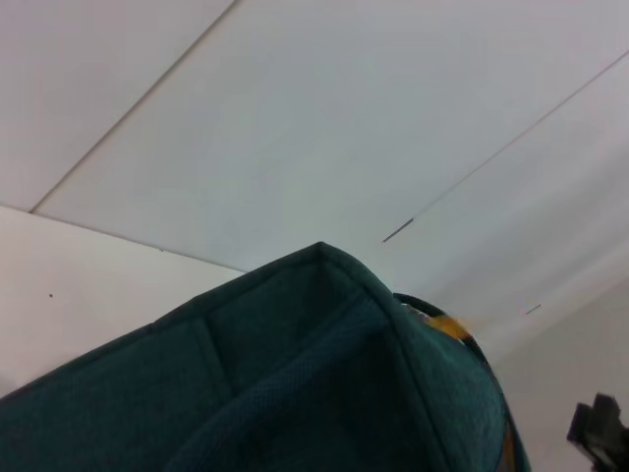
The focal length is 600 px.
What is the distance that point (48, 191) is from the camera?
39.6 centimetres

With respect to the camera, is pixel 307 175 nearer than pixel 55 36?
No

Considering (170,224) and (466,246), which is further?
(466,246)

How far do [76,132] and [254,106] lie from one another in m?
0.117

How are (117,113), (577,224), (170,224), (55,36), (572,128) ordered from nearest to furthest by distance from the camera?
(55,36), (117,113), (170,224), (572,128), (577,224)

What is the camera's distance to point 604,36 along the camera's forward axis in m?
0.535

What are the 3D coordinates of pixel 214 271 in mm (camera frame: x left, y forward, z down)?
(87, 558, 31)

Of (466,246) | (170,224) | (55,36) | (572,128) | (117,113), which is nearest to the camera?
(55,36)

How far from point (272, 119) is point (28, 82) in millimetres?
164

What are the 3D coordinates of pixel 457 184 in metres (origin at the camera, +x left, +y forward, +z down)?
(-0.160, 0.643, -0.058)

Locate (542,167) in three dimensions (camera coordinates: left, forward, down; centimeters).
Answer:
(-27.2, 70.2, -8.2)

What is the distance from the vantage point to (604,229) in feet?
3.384

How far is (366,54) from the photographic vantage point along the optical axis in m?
0.421

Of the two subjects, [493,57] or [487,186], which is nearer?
[493,57]

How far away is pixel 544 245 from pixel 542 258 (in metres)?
0.053

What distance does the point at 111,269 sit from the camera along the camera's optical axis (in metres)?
0.440

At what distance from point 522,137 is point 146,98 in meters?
0.406

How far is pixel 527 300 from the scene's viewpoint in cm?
118.8

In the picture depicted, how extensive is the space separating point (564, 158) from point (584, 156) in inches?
1.52

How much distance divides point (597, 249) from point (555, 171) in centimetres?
45.5

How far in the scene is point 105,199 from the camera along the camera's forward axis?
1.397 feet

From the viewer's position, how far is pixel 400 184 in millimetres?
590

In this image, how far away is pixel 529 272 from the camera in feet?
3.412
